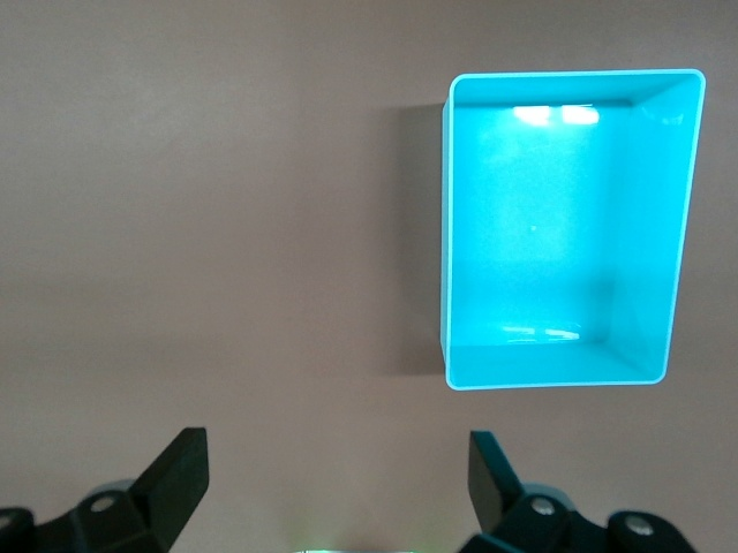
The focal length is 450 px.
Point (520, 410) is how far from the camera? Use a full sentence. Point (520, 410) appears at a camera distance of 0.603 meters.
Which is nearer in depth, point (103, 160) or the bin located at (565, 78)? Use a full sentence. For point (103, 160) versus the bin located at (565, 78), closer to the camera is the bin located at (565, 78).
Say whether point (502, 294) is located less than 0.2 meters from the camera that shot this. No
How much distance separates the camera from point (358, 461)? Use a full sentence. From where the picture was taken, point (358, 461) is about 0.619 meters away.
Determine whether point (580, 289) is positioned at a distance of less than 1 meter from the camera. Yes
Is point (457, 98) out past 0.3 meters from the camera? Yes
